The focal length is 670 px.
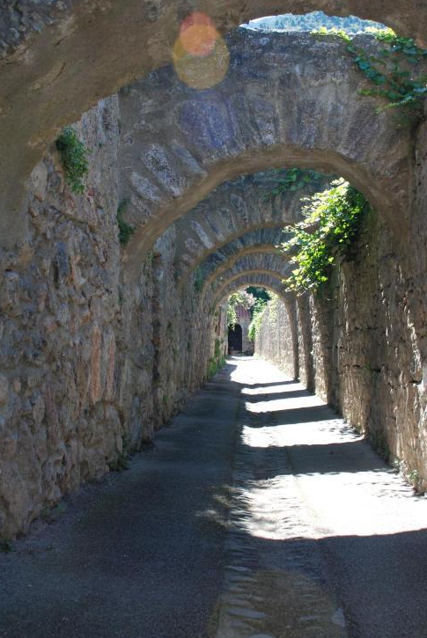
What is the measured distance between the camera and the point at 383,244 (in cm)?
591

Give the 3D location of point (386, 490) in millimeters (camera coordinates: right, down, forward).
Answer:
(1224, 1211, 4688)

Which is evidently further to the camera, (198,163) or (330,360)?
(330,360)

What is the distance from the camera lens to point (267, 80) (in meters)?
5.70

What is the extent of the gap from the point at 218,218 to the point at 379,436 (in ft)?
15.7

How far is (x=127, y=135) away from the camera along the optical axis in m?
6.00

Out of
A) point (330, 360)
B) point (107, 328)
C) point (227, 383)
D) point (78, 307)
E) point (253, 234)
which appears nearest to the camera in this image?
point (78, 307)

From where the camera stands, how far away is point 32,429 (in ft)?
11.1

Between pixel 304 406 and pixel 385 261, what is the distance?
592 cm

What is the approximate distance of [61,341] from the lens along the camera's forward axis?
3.88 metres

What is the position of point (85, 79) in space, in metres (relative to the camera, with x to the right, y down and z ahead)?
(-0.54, -1.02, 2.83)

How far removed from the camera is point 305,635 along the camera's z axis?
93.8 inches

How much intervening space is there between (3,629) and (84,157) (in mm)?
2948

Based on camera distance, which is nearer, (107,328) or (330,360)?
(107,328)

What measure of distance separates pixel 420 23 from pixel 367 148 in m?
2.64

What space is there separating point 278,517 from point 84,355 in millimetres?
1611

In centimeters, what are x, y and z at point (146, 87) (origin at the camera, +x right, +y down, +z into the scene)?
(-60, -209, 603)

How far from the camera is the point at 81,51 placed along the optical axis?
265 cm

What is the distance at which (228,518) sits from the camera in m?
3.97

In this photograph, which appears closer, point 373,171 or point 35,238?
point 35,238

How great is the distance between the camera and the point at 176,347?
9.77 metres

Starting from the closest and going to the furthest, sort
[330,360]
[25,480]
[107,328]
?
[25,480], [107,328], [330,360]

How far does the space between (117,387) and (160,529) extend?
79.0 inches
